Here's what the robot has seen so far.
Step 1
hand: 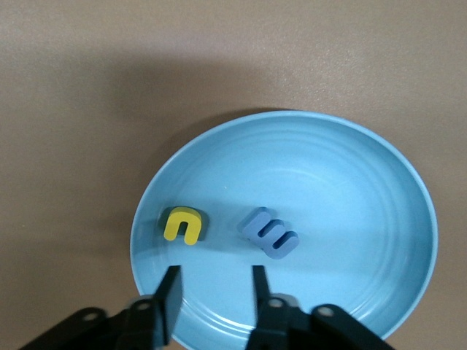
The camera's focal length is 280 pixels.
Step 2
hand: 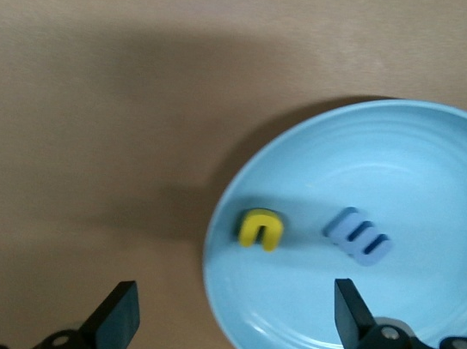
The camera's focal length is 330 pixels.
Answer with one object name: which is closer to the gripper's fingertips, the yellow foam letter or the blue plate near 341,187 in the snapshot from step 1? yellow foam letter
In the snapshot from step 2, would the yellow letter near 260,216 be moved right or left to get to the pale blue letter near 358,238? right
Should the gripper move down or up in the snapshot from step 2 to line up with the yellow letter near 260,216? up
